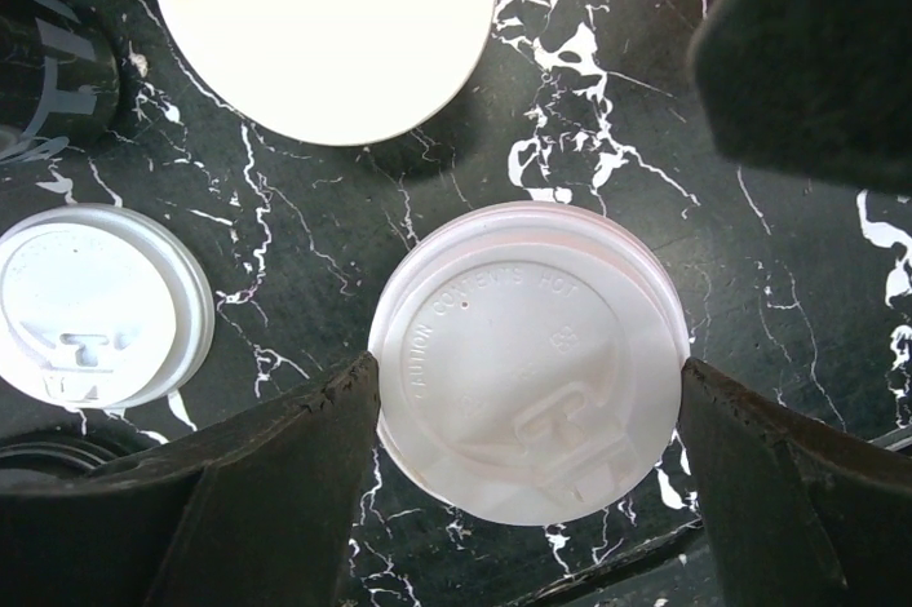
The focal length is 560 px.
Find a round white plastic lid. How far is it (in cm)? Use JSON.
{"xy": [337, 61], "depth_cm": 14.9}
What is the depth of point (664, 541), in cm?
30.0
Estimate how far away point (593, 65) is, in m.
0.244
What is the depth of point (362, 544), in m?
0.280
